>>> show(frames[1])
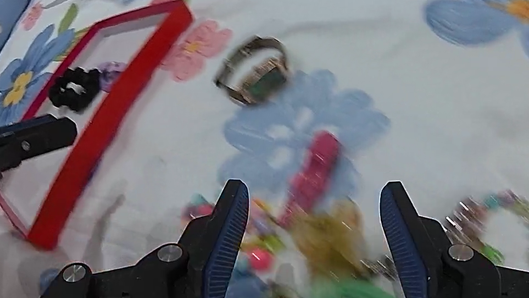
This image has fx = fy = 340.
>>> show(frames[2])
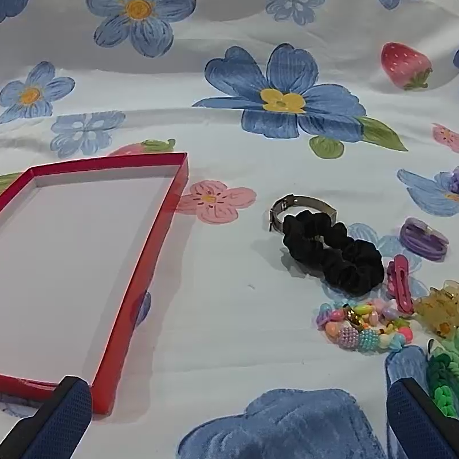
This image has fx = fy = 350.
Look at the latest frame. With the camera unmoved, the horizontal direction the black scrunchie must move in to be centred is left.
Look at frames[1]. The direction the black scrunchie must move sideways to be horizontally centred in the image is right.
